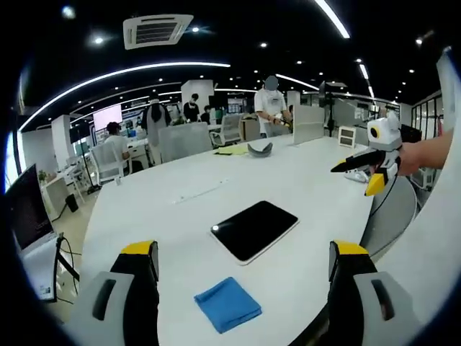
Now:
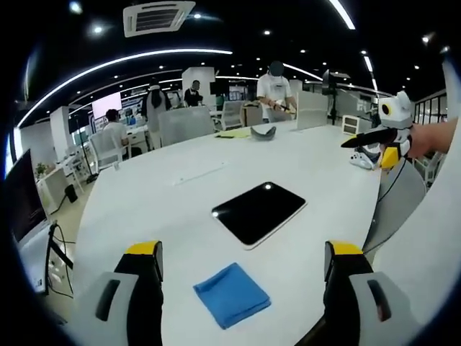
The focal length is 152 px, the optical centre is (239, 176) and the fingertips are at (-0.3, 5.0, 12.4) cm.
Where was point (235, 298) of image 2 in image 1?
[231, 307]
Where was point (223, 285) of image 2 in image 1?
[220, 296]
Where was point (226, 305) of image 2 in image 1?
[222, 313]
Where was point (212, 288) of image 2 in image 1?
[211, 298]
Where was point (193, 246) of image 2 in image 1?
[192, 261]
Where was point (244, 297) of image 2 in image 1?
[238, 306]
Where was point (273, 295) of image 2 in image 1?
[264, 305]
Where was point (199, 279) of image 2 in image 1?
[199, 290]
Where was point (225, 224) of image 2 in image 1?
[221, 241]
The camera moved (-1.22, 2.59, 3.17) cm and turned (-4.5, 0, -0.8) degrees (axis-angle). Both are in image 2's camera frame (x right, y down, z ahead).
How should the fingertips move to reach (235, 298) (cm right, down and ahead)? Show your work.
Same point in image 1: (231, 307)
Lens distortion: too large to triangulate
Depth ≈ 18.9 cm
Right of the camera ≈ -0.5 cm
Down from the camera ≈ 19.8 cm
From the fingertips = (right, down, depth) - fingertips = (-0.5, 19.8, 18.9) - (-0.3, 5.0, 12.4) = (-0.2, 14.8, 6.5) cm
Between the fingers? no
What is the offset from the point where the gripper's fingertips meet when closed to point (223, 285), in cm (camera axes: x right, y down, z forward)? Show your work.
Same point in image 1: (220, 296)
Lens distortion: too large to triangulate
Depth ≈ 21.2 cm
Right of the camera ≈ -2.7 cm
Down from the camera ≈ 18.8 cm
From the fingertips = (right, down, depth) - fingertips = (-2.7, 18.8, 21.2) - (-0.3, 5.0, 12.4) = (-2.4, 13.8, 8.8) cm
Between the fingers? no
